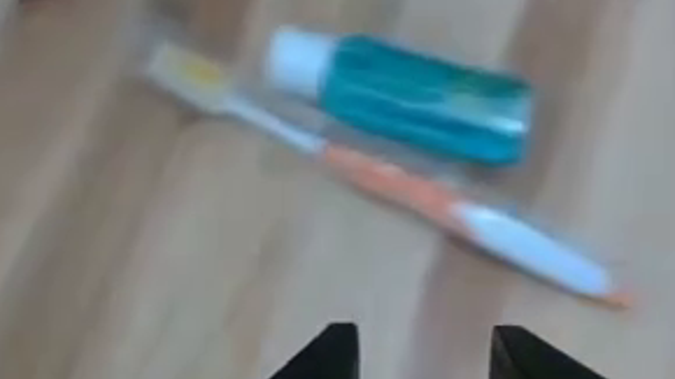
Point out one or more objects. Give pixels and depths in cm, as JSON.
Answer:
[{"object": "orange toothbrush", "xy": [415, 194], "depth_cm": 26.3}, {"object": "teal bottle", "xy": [401, 96], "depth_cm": 25.6}]

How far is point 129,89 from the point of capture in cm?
27.1

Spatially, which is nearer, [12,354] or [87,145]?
[12,354]

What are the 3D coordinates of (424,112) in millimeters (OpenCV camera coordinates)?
(30, -26, 256)

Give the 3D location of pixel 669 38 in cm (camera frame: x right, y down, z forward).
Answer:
(12.9, -5.8, 29.1)

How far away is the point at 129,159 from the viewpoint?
0.862ft

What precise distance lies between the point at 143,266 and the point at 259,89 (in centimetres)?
7.5

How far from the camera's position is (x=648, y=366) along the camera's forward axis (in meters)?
0.251

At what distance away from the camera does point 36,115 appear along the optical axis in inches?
10.46

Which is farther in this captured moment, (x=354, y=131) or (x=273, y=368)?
(x=354, y=131)

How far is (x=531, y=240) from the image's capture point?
253 millimetres

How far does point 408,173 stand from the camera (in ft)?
0.872

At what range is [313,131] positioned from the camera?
0.882 ft

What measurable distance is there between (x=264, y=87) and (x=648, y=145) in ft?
0.468

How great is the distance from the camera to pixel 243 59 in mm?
277

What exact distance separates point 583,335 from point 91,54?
19.9 centimetres

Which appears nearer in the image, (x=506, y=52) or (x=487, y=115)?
(x=487, y=115)

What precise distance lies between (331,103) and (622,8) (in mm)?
125
